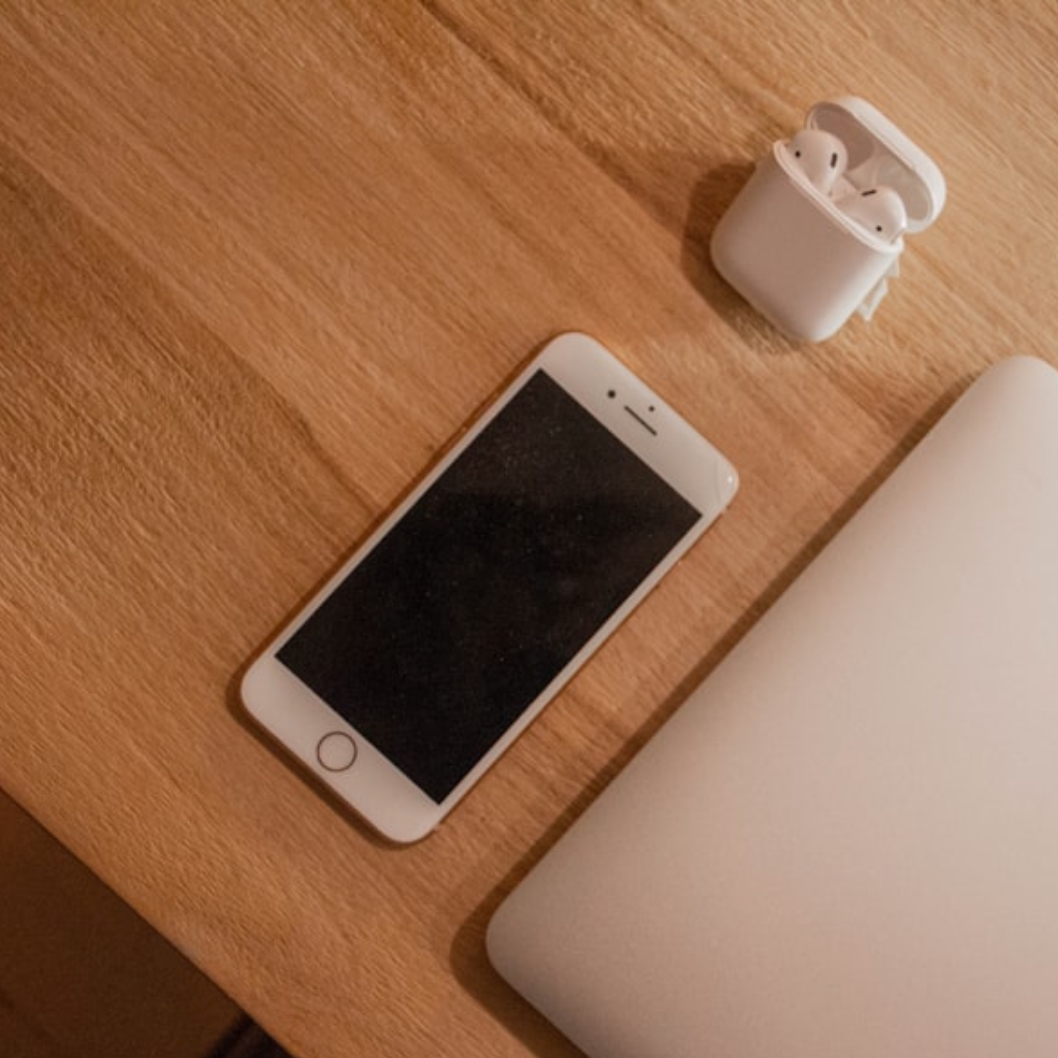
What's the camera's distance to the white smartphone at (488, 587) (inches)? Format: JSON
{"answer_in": 19.7}
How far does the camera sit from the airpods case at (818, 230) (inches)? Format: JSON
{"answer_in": 19.0}
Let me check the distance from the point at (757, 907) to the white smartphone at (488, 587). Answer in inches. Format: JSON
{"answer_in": 4.5}
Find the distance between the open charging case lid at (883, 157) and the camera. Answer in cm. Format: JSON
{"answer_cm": 48.9}
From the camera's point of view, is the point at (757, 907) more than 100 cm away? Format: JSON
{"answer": false}
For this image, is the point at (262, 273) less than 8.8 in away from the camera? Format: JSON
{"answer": false}
